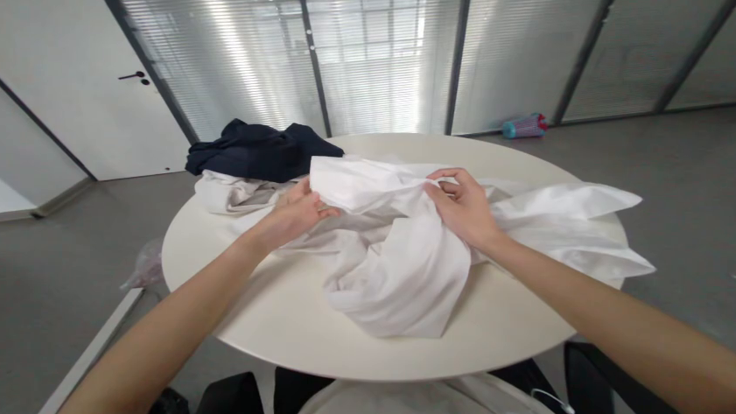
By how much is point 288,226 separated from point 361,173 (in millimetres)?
131

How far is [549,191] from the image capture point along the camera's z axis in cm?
41.6

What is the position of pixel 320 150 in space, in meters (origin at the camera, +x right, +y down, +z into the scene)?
(-0.112, -0.175, 0.619)

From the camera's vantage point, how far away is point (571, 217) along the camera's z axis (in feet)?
1.514

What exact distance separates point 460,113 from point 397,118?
420.1cm

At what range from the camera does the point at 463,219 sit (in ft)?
1.086

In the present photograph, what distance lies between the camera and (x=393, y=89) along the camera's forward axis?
6.622m

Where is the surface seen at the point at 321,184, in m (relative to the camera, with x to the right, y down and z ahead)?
(-0.062, -0.039, 0.359)

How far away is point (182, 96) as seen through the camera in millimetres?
1936

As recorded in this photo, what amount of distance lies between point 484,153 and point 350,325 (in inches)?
23.27

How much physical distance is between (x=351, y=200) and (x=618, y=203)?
0.367 metres

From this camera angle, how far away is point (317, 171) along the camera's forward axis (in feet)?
1.185

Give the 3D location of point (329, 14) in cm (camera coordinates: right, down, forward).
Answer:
(-50.8, -337.9, 327.0)

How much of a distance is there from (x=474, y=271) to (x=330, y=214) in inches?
8.50

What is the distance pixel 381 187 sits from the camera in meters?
0.361

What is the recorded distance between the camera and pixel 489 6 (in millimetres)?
2801

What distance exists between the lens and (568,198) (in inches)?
17.24
